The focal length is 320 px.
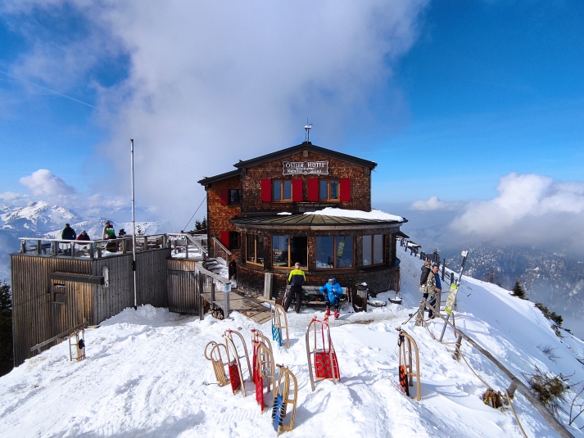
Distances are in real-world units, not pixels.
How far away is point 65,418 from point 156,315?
8964 millimetres

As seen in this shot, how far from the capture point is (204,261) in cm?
1652

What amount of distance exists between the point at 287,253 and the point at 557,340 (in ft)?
49.4

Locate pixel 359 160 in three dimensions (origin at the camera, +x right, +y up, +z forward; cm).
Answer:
(379, 327, 1798)

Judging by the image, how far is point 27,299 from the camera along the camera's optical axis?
15562mm

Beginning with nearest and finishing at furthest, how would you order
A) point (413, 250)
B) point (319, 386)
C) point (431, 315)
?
point (319, 386)
point (431, 315)
point (413, 250)

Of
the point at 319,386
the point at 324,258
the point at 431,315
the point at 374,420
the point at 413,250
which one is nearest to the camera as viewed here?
the point at 374,420

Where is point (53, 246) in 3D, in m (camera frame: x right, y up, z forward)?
(-11.57, -1.32, 15.33)

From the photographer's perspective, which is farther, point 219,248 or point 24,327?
point 219,248

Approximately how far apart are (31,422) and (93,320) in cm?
736

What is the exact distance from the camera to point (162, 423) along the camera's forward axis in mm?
5978

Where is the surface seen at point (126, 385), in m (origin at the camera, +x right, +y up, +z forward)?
(-4.01, -4.03, 7.72)

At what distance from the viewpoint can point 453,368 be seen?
25.5 feet

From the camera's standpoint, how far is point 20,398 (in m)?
8.53

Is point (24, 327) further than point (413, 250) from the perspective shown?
No

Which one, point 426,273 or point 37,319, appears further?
point 37,319

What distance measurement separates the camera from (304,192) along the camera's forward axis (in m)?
18.1

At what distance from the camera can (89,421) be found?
6.39 meters

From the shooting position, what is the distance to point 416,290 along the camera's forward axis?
1720 centimetres

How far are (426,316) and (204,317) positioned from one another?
8958 millimetres

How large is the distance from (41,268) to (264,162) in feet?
40.1

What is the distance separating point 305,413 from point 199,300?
11763 millimetres

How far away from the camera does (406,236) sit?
26364mm
